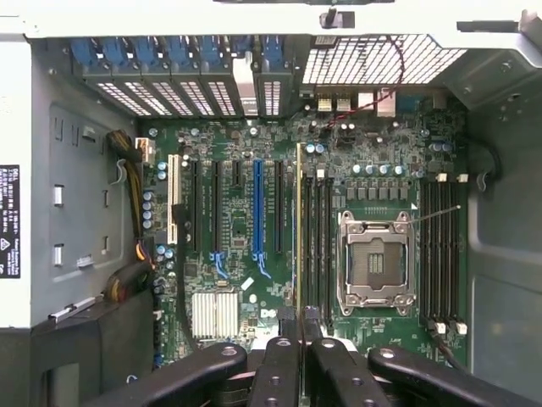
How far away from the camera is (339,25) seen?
184mm

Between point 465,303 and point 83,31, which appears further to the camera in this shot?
point 465,303

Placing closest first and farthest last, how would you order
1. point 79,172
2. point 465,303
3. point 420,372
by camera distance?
point 420,372 → point 79,172 → point 465,303

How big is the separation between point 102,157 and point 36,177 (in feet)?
0.267

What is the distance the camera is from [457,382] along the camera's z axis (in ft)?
0.273

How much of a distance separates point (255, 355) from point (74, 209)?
0.189m

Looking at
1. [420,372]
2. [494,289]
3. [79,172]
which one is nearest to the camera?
[420,372]

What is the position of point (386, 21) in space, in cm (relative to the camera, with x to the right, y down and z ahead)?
(6.4, -10.3, 18.3)

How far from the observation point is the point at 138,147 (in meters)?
0.296

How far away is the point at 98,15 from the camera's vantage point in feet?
0.599

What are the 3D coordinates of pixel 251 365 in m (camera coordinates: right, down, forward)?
(-0.006, 0.048, 0.102)

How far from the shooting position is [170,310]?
33.4cm

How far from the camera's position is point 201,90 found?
257 mm

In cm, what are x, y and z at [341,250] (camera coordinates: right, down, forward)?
(7.0, 4.2, 32.8)

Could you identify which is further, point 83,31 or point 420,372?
point 83,31

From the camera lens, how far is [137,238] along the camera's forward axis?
31.2 centimetres

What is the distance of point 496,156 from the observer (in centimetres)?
28.9

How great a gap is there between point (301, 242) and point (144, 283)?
0.499ft

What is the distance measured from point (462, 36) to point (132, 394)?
0.787ft

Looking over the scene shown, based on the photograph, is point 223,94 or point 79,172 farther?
point 223,94

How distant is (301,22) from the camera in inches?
7.22

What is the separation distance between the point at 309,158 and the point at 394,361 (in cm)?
25.8

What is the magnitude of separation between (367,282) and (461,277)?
0.095 metres
